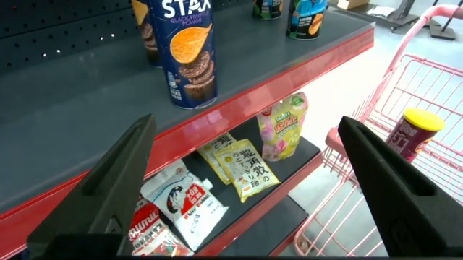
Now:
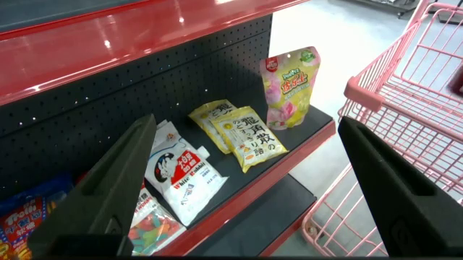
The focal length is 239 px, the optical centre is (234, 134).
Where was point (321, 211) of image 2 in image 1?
[312, 227]
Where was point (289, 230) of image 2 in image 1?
[283, 243]
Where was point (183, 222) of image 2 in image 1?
[191, 248]
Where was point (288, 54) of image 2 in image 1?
[280, 100]
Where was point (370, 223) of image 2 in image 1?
[356, 237]
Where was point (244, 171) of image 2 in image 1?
[243, 201]
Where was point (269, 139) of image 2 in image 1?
[264, 172]
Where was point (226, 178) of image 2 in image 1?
[227, 208]
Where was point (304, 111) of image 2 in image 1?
[295, 145]
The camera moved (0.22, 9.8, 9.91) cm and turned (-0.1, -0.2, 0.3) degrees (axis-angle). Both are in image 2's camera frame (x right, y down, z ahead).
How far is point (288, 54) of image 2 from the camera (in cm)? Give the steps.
In image 1: (280, 100)
Lens distortion: small
With the camera's turn undone = (280, 100) rotated by (0.1, 0.2, -0.3) degrees = (281, 99)
Parallax in y = 99 − 54 = 45 px
Pixels from centre = 99 − 134 = -35 px
Depth = (focal length × move down − pixels from centre × move ahead) / parallax = (239 × 9.8 − (-35) × 9.91) / 45 = (2342.2 − (-346.85)) / 45 = 2689.05 / 45 = 59.8 cm
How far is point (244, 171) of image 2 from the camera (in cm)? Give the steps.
In image 1: (243, 201)
Lens distortion: small
With the camera's turn undone = (243, 201) rotated by (0.1, 0.2, -0.3) degrees = (244, 201)
Parallax in y = 201 − 171 = 30 px
Pixels from centre = 201 − 134 = 67 px
Depth = (focal length × move down − pixels from centre × move ahead) / parallax = (239 × 9.8 − 67 × 9.91) / 30 = (2342.2 − 663.97) / 30 = 1678.23 / 30 = 55.9 cm
